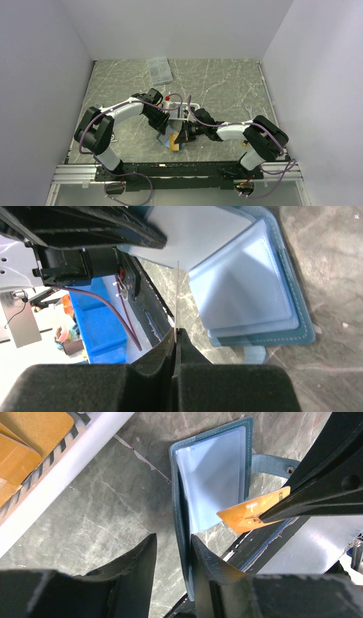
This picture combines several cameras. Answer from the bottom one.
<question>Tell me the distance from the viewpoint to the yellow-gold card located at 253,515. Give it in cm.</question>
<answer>It's roughly 15.9 centimeters from the lens.</answer>
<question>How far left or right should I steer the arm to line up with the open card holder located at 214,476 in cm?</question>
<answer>3.7 centimeters to the right, approximately.</answer>
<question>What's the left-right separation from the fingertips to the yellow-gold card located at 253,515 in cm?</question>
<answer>About 6.8 centimeters to the right, I think.</answer>
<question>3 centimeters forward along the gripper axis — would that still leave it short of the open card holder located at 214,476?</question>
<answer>yes</answer>
